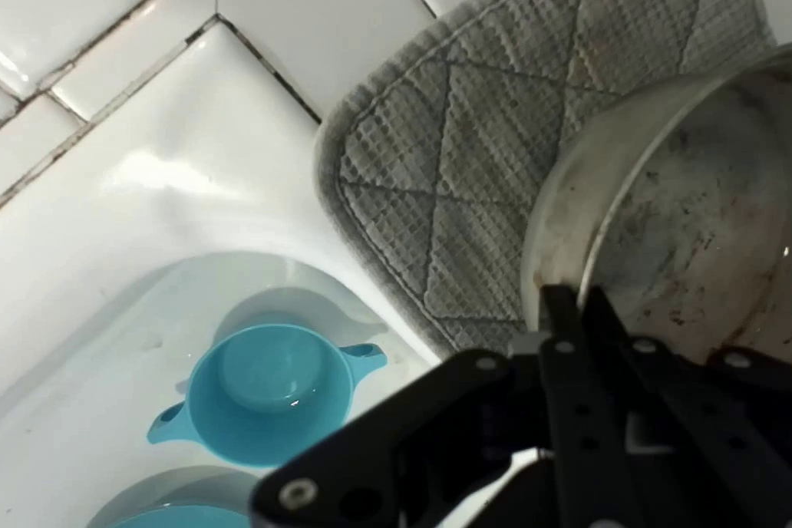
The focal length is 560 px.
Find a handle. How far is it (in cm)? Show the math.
Pixel: (367, 358)
Endpoints: (349, 366), (384, 353)
Size in pixels = √((384 − 349)² + (366 − 353)²) = 37 px
True size ≈ 2.4 cm
Depth = focal length × true size ÷ size in pixels = 560 × 2.4 ÷ 37 = 36.3 cm
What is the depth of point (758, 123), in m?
0.220
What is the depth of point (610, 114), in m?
0.199
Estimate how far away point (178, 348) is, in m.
0.342
